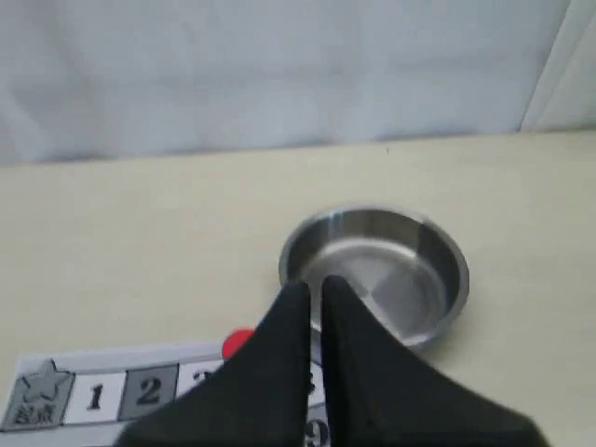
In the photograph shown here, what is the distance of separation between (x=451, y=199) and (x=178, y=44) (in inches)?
15.59

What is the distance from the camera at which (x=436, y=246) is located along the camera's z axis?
469mm

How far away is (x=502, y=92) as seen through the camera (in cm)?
65.8

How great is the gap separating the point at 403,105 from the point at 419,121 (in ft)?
0.13

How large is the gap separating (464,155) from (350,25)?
0.804 ft

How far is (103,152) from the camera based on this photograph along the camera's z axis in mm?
683

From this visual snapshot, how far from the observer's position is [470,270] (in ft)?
1.62

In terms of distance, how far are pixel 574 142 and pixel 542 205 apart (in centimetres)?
17.4

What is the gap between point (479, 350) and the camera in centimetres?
41.9

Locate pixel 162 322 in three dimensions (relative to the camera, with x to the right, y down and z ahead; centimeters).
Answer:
(-13.4, 11.7, 45.9)

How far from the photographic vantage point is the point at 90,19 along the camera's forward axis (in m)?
0.55

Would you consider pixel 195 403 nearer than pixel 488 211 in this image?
Yes

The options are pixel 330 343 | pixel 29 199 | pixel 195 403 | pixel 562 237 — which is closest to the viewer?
pixel 195 403

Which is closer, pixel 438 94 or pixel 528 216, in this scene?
pixel 528 216

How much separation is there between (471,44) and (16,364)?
2.069 feet

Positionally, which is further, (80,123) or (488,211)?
(80,123)

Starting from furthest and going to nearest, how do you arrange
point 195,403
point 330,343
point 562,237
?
point 562,237
point 330,343
point 195,403

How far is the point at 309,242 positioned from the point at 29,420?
298mm

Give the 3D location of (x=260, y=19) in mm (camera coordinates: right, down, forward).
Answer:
(-45, -227, 563)

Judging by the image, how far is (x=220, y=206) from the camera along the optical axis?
1.950 ft

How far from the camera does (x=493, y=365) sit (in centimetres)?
40.8

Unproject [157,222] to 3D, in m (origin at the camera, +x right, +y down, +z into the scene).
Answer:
(-0.174, 0.021, 0.576)

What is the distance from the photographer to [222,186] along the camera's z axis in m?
0.63
